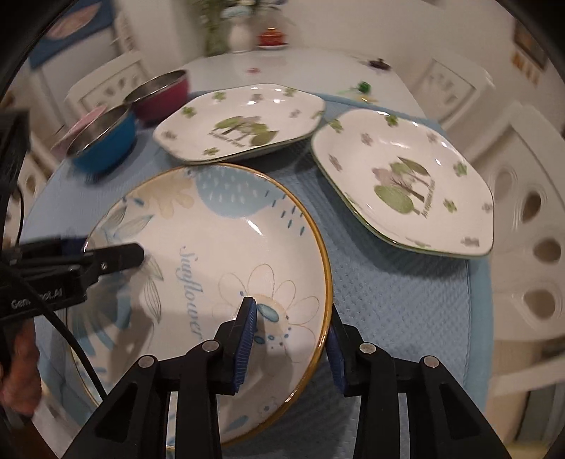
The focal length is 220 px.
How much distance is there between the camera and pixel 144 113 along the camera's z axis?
23.4 centimetres

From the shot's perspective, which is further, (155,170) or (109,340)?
(155,170)

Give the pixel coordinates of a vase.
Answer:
[240, 35]

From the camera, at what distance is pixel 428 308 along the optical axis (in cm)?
13.0

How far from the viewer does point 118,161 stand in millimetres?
227

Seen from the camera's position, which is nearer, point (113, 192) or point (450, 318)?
point (450, 318)

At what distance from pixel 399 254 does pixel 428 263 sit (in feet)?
0.088

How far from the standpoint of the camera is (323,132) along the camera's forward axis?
17.3 cm

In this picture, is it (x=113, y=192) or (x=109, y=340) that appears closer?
(x=109, y=340)

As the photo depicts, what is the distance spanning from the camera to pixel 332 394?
109 millimetres

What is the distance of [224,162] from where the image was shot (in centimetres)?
16.2

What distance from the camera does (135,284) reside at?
0.459ft

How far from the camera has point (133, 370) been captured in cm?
5.7

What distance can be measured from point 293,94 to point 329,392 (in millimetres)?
313

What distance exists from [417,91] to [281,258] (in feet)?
2.465

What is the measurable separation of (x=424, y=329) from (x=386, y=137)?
0.201 metres

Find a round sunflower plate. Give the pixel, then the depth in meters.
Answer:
[212,230], 0.157 meters

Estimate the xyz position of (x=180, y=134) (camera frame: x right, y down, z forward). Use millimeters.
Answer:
(-124, -139, 214)

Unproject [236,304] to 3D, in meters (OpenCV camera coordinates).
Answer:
(-0.030, 0.034, 0.133)
